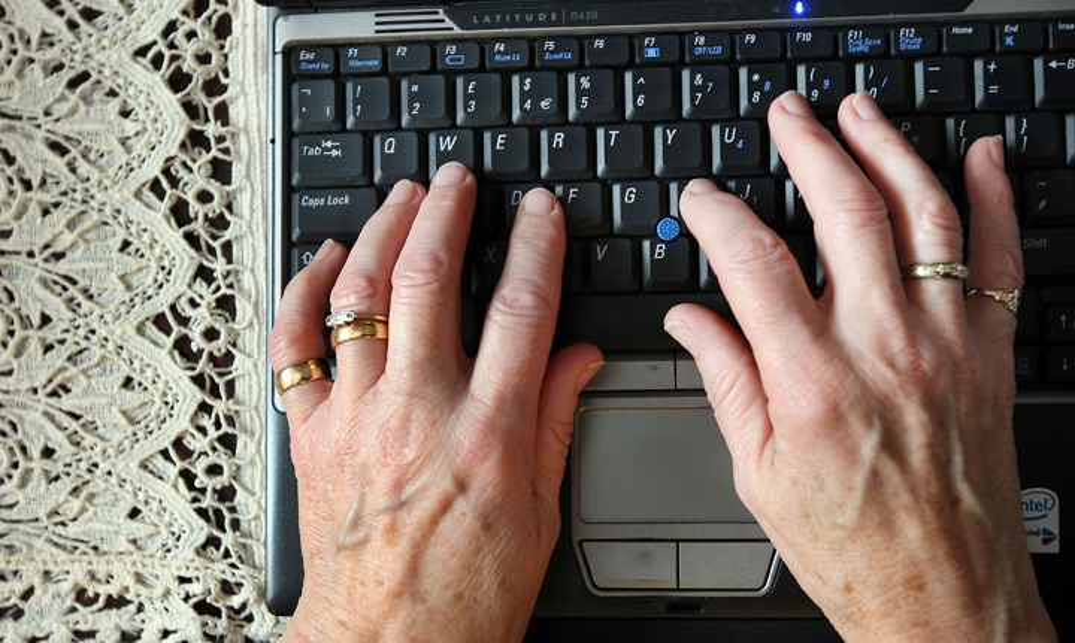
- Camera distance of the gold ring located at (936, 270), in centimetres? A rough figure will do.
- About 33 cm.
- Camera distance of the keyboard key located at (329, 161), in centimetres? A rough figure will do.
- About 36 cm.
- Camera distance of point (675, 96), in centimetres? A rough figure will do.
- About 35 cm.
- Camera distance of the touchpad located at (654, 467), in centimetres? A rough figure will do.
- About 36 cm.
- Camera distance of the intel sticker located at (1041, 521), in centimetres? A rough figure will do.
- About 36 cm.
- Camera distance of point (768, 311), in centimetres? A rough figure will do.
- About 32 cm.
